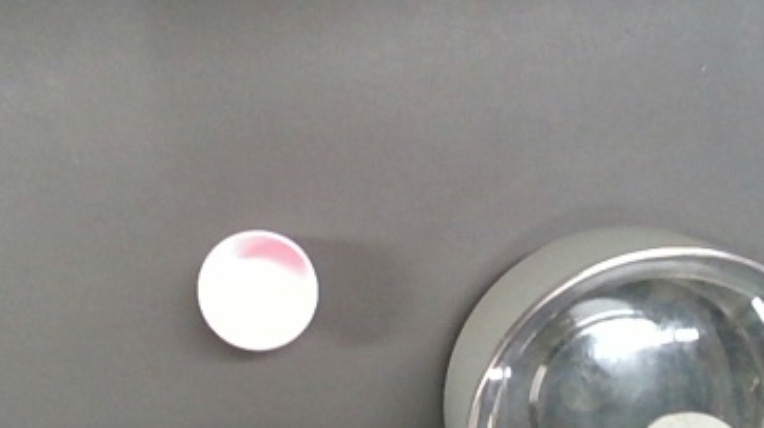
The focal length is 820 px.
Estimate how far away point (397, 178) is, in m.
0.589
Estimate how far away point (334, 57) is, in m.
0.578
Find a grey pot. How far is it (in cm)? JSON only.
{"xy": [509, 327], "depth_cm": 47.4}
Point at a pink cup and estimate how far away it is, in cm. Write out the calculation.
Position in the image: (260, 292)
Endpoints: (258, 230), (258, 351)
Size in the image = 351 - 230 = 121 px
Real size ≈ 8.6 cm
Depth = focal length × real size / size in the image = 820 × 8.6 / 121 = 58.3 cm
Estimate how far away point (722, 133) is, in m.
0.577
